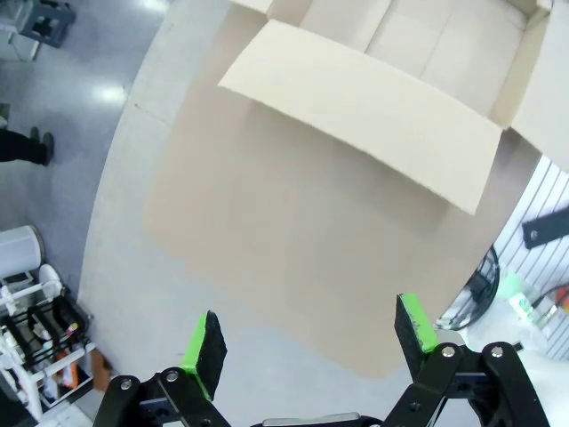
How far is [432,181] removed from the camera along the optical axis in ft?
1.038

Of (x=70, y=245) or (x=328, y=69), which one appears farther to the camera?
(x=70, y=245)

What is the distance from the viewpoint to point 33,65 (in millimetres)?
2009

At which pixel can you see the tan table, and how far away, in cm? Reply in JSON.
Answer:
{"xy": [267, 241], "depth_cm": 55.7}

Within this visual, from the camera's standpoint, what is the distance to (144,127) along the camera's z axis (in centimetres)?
165.9

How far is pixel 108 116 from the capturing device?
175.7 cm

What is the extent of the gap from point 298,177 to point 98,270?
2037mm

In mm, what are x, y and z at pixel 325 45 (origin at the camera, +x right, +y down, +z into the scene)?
(57, -221, 374)

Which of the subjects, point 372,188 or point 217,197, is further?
point 217,197

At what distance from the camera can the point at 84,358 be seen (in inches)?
86.71

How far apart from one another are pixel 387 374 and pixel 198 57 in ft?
5.247

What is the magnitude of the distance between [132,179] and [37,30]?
5.139ft

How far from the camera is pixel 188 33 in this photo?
148.9 cm

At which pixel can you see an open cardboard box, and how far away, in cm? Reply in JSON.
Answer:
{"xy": [373, 107], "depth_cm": 34.5}

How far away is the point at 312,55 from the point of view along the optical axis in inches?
14.61

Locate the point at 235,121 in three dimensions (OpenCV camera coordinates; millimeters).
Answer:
(-81, -165, 537)

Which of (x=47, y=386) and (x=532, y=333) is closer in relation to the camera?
(x=532, y=333)

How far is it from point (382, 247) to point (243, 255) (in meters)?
0.247

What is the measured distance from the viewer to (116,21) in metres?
1.642
